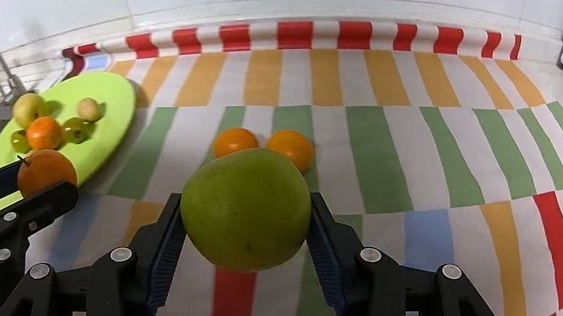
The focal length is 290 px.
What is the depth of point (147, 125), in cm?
28.6
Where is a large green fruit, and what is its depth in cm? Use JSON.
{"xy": [247, 204], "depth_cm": 8.7}
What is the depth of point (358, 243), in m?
0.078
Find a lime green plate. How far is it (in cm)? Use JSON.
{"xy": [109, 89], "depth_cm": 32.4}
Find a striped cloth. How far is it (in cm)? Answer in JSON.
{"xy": [456, 159], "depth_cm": 20.0}
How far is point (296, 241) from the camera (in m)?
0.091
